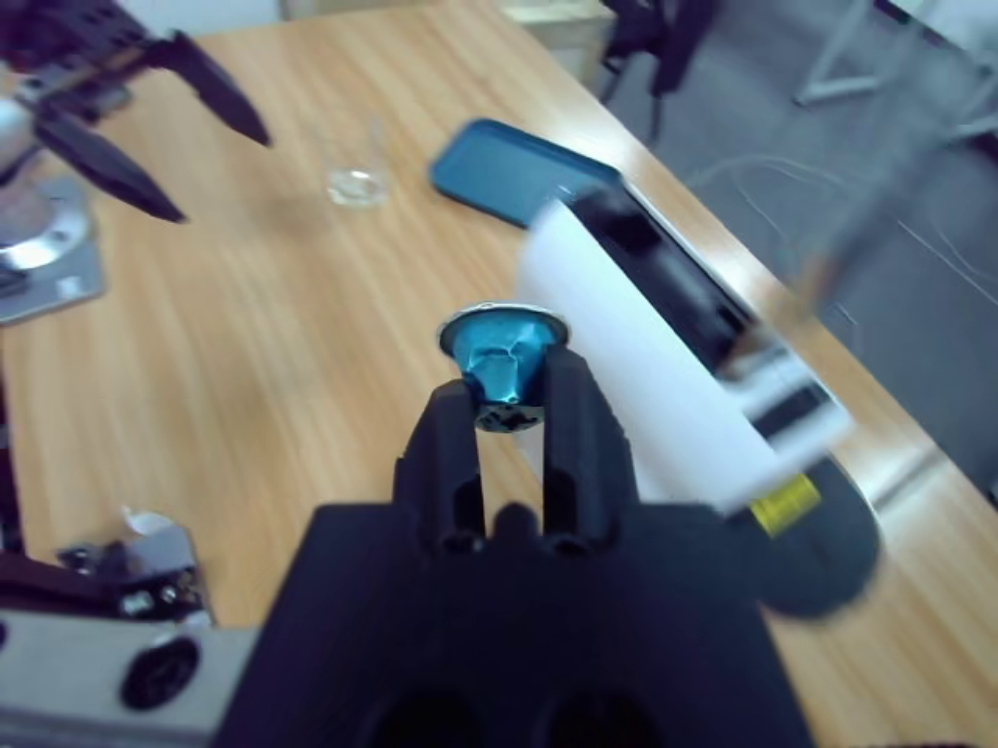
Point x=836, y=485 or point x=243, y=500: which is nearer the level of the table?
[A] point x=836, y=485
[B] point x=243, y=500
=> [B]
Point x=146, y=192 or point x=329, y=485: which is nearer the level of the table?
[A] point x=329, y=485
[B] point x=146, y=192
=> [A]
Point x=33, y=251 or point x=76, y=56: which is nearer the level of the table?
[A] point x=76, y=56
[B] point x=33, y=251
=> [B]
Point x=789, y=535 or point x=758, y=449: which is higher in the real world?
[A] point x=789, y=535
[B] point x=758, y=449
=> [B]
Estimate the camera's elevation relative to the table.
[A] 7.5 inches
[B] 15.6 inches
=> [B]
